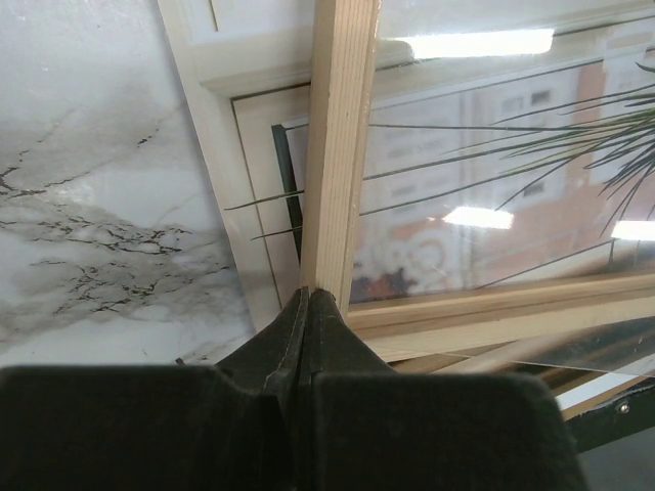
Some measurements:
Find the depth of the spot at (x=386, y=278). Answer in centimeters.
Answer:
18.4 cm or so.
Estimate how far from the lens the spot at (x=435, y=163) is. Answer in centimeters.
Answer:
It's 16.7 cm away.
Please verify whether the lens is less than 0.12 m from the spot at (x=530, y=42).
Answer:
no
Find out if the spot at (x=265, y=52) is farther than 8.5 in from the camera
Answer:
no
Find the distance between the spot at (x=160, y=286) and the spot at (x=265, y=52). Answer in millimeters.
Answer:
It comes to 95 mm.
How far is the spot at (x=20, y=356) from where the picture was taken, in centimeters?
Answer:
Its depth is about 15.0 cm.
